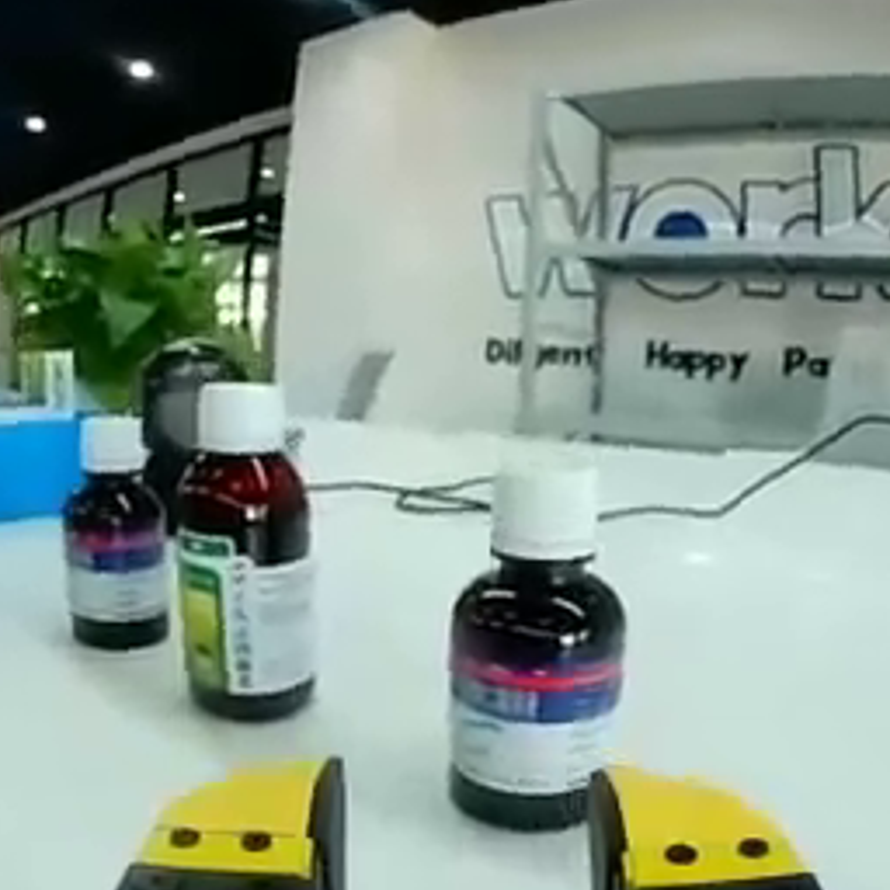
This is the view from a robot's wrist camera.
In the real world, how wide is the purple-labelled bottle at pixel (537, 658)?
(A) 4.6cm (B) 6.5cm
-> A
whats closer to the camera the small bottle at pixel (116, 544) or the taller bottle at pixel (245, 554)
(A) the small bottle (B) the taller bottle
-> B
